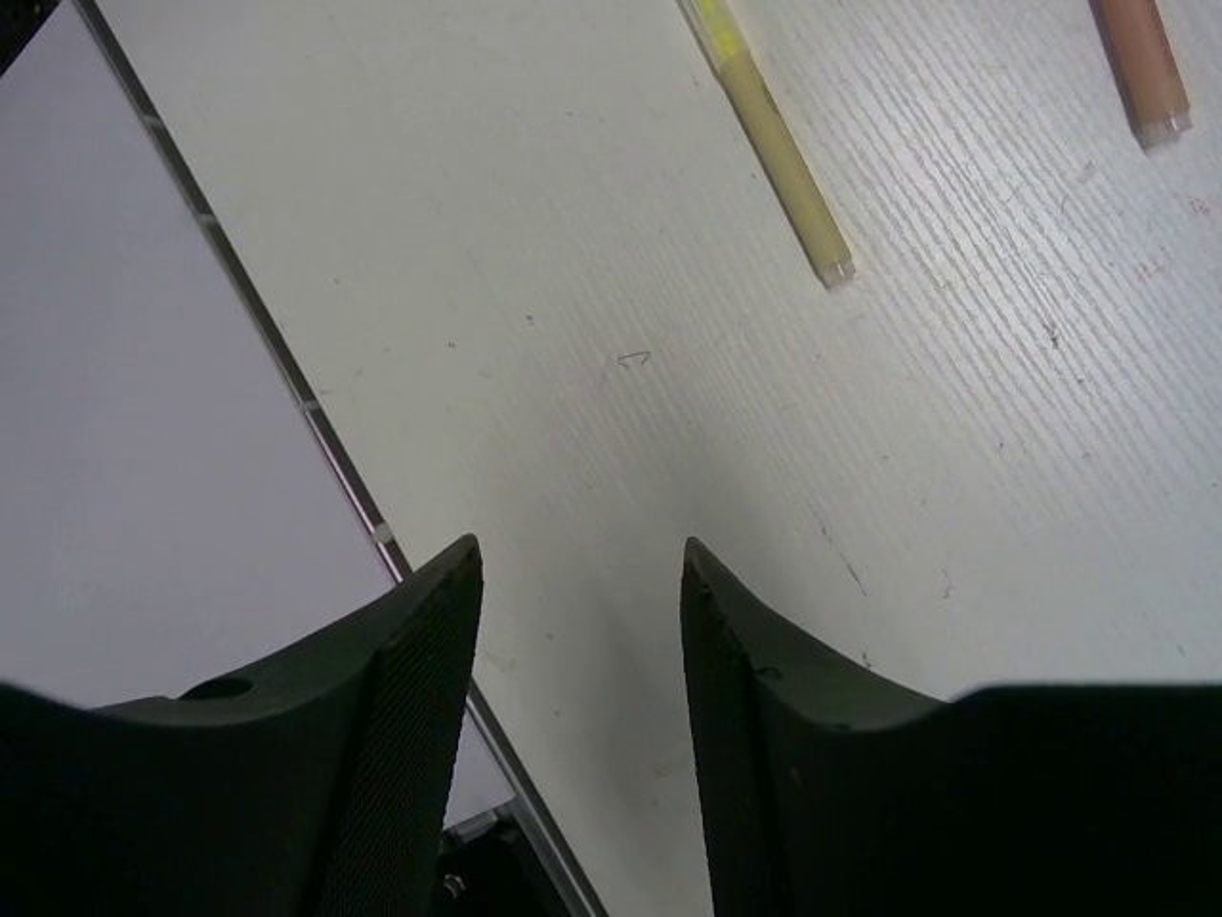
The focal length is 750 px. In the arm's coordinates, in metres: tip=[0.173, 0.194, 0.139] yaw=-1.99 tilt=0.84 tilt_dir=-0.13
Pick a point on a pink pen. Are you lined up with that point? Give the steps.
Pink pen: at (1142, 67)
Going straight down, the gripper lands at: (703, 486)
Error right in the image ≈ 0.126 m
Error up in the image ≈ 0.126 m
Image right, in the arm's axes = (cos(yaw), sin(yaw)) = (cos(-1.99), sin(-1.99)) = (-0.407, -0.913)
Image up, in the arm's axes = (-sin(yaw), cos(yaw)) = (0.913, -0.407)
Move = error right · image right + error up · image up = 0.126 · (-0.407, -0.913) + 0.126 · (0.913, -0.407) = (0.064, -0.166) m
Target = tip + move = (0.173, 0.194) + (0.064, -0.166) = (0.237, 0.028) m
Distance to move = √(0.064² + (-0.166)²) = 0.178 m
Lined up (within 0.02 m)? 0.178 ≥ 0.02, so no
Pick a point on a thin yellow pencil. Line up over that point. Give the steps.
Thin yellow pencil: at (772, 138)
Going straight down, the gripper lands at: (703, 486)
Error right in the image ≈ 0.023 m
Error up in the image ≈ 0.116 m
Image right, in the arm's axes = (cos(yaw), sin(yaw)) = (cos(-1.99), sin(-1.99)) = (-0.407, -0.913)
Image up, in the arm's axes = (-sin(yaw), cos(yaw)) = (0.913, -0.407)
Move = error right · image right + error up · image up = 0.023 · (-0.407, -0.913) + 0.116 · (0.913, -0.407) = (0.097, -0.068) m
Target = tip + move = (0.173, 0.194) + (0.097, -0.068) = (0.270, 0.126) m
Distance to move = √(0.097² + (-0.068)²) = 0.118 m
Lined up already (within 0.02 m)? 0.118 ≥ 0.02, so no
